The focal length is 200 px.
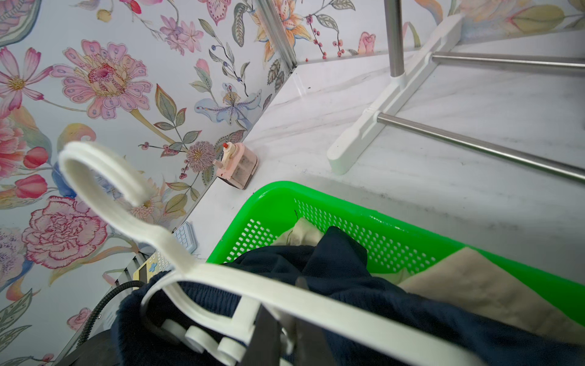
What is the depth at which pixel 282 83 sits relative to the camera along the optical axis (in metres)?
0.760

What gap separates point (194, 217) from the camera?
505 mm

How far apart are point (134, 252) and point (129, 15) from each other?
0.514 m

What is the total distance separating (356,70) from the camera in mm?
524

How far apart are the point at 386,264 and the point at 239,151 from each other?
34.2 centimetres

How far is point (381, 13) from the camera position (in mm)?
491

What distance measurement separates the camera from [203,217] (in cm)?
49.3

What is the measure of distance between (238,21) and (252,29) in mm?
52

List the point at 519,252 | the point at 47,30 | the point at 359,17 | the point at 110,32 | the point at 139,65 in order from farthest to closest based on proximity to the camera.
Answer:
the point at 359,17 → the point at 139,65 → the point at 110,32 → the point at 47,30 → the point at 519,252

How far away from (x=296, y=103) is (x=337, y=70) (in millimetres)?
142

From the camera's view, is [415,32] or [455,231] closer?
[455,231]

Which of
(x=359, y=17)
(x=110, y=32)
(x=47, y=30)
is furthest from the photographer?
(x=359, y=17)

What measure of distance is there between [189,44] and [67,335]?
2.314ft

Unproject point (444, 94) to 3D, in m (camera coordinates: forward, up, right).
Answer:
(0.368, 0.136, 0.286)

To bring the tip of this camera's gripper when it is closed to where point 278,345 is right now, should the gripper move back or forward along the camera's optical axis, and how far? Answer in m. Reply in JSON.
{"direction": "back", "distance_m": 0.034}

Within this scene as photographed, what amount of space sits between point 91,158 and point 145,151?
51.8 cm

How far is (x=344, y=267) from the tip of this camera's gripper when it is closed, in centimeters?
13.6

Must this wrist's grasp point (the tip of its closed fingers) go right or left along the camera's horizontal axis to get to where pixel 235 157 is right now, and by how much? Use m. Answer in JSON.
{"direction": "left", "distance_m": 0.110}

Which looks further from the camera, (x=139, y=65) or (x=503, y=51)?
(x=139, y=65)

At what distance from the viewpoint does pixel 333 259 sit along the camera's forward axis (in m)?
0.222

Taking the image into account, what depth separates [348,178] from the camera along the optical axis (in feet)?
1.199

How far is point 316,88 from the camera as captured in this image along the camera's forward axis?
564mm

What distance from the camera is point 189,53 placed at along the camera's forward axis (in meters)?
0.520

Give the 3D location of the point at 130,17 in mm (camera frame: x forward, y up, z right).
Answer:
(426, 308, -324)

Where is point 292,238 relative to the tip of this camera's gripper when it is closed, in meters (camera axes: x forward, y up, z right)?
(0.192, -0.032, 0.008)

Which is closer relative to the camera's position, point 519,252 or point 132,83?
point 519,252

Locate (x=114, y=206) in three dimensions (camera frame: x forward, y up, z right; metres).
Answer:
(0.084, -0.012, -0.071)
